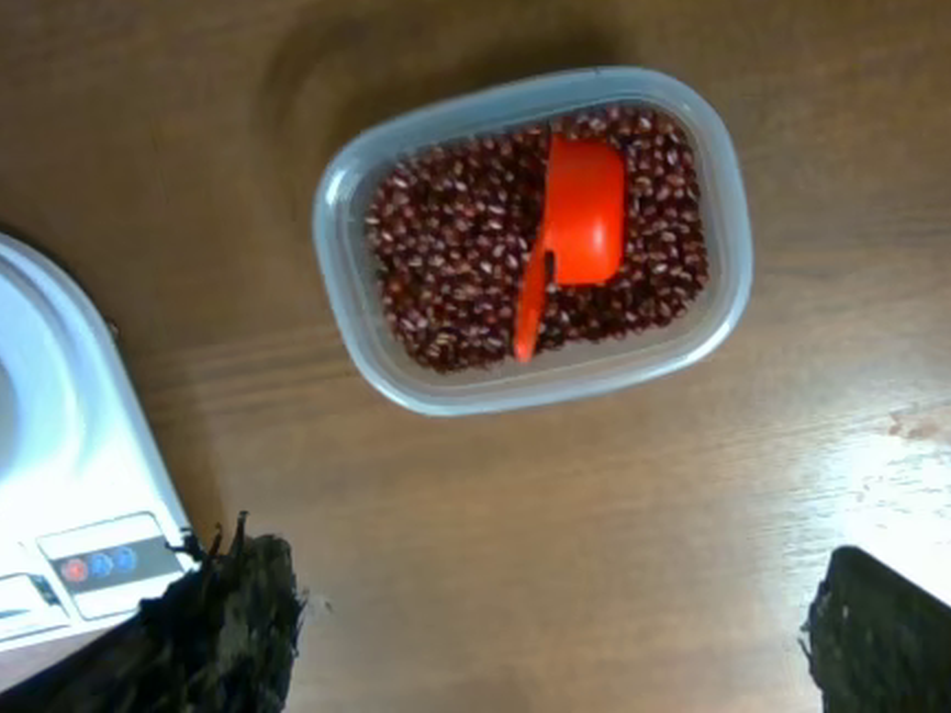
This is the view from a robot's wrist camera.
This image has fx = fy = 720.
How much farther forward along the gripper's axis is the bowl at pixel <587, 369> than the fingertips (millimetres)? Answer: Around 176 millimetres.
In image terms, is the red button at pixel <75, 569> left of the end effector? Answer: Yes.
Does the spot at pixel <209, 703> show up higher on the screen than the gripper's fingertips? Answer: No.
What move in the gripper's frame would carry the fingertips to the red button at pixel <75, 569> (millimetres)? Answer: Left: 256 millimetres, down: 201 millimetres, forward: 205 millimetres.
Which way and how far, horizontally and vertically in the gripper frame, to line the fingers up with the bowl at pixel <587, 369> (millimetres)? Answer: Right: 8 millimetres, down: 65 millimetres.
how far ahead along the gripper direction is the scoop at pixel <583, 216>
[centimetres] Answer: Around 19.0 centimetres.
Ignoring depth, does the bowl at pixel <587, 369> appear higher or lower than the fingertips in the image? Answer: Higher.
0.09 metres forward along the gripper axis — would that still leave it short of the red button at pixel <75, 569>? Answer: Yes.
